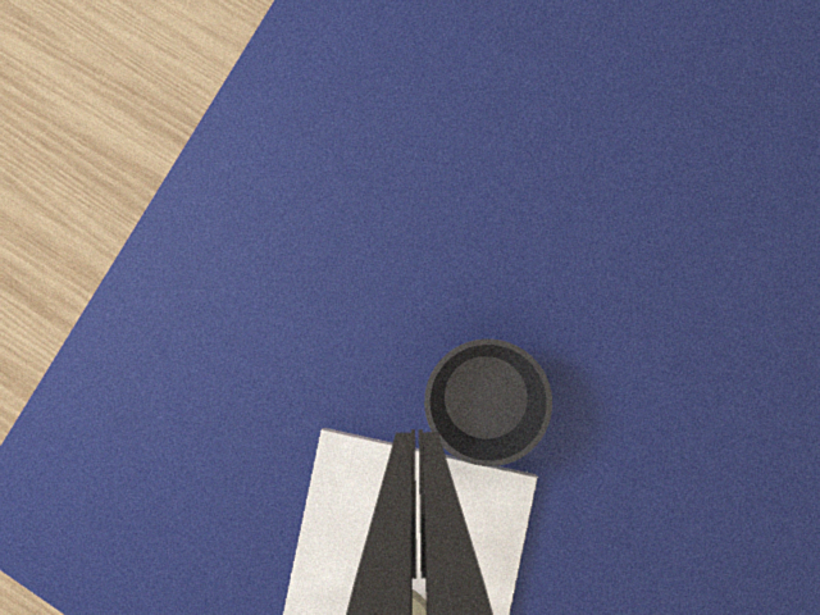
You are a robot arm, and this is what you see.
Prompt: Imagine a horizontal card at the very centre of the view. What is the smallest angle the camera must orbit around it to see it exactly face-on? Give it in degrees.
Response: 4 deg

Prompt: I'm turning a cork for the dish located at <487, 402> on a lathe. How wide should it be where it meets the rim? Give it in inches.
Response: 2.9 inches

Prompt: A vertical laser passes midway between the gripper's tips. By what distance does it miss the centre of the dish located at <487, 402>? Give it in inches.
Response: 1.5 inches

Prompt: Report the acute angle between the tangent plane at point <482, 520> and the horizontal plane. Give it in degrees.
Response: 0 deg

